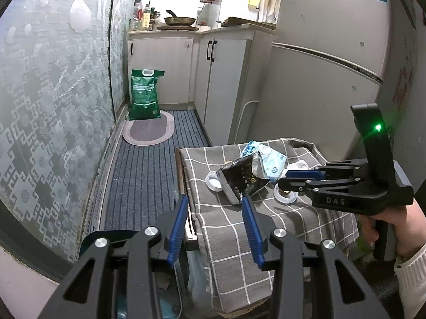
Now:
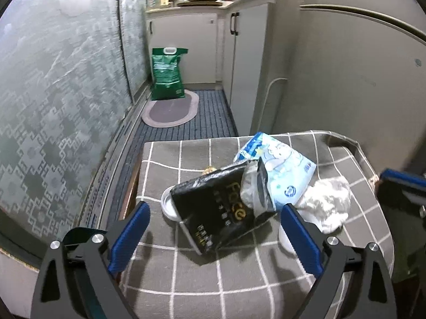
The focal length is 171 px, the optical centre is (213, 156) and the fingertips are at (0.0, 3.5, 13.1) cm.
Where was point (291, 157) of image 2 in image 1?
[272, 153]
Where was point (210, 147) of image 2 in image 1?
[223, 151]
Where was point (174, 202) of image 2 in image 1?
[223, 173]
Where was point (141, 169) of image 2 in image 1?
[187, 163]
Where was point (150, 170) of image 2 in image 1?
[193, 164]
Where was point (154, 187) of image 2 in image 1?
[198, 173]
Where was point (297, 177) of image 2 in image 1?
[277, 162]
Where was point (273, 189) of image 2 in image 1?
[265, 169]
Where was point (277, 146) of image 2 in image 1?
[263, 147]
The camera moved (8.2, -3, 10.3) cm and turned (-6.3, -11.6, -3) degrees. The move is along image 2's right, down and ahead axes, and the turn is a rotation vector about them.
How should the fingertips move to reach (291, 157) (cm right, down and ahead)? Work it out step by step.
Same point in image 1: (272, 153)
Lens distortion: too large to triangulate
Depth: about 15.7 cm
Right of the camera: about 7.7 cm
Down from the camera: about 0.1 cm
From the fingertips = (right, down, depth) - fingertips = (7.7, 0.1, 15.7) - (0.0, 3.5, 13.1) = (7.7, -3.4, 2.6) cm
Between the fingers? no
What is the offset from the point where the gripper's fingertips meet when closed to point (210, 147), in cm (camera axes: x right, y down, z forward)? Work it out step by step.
Same point in image 1: (223, 151)
Lens distortion: small
With the camera's turn undone = (223, 151) rotated by (6.3, 11.6, 3) degrees = (260, 133)
Parallax in x = 260 - 210 = 50 px
Pixels from centre = 260 - 213 = 47 px
Depth = (focal length * move right - pixels from centre * move ahead) / parallax = (171 * 8.2 - 47 * 10.3) / 50 = (1402.2 - 484.1) / 50 = 918.1 / 50 = 18.4 cm
Right of the camera = (x - centre x) * depth / focal length = (210 - 213) * 18.4 / 171 = -0.3 cm
Down from the camera = (y - centre y) * depth / focal length = (147 - 156) * 18.4 / 171 = -1.0 cm
From the fingertips = (right, down, depth) - fingertips = (-0.3, -1.0, 18.4) - (0.0, 3.5, 13.1) = (-0.3, -4.5, 5.3) cm
Between the fingers? no
